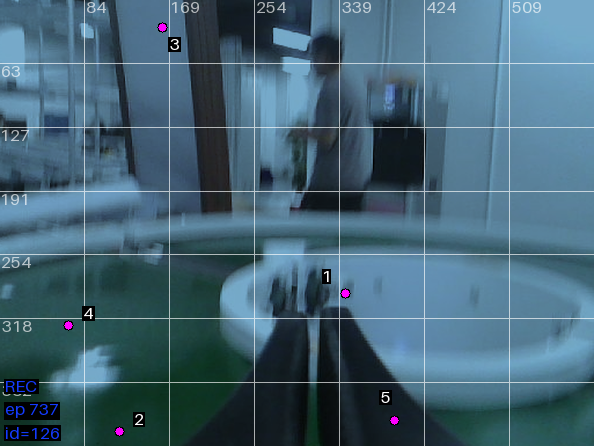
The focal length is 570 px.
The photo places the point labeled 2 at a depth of 22.0 inches.
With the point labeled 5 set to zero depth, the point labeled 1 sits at 42.4 inches.
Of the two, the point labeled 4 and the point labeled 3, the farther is the point labeled 3.
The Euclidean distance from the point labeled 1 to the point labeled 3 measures 51.1 inches.
